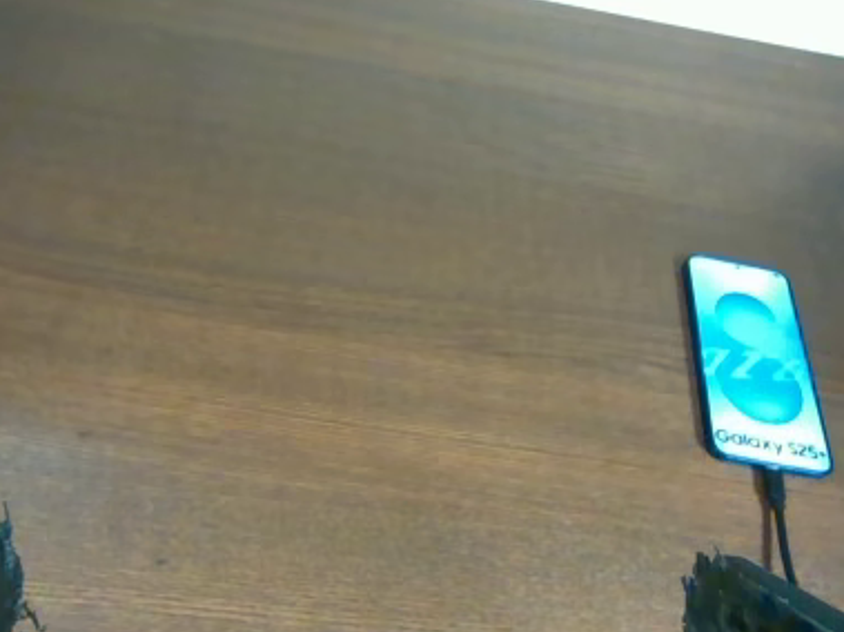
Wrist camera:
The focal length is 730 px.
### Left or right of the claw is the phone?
Right.

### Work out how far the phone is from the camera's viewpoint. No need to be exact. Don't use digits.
Eighteen inches.

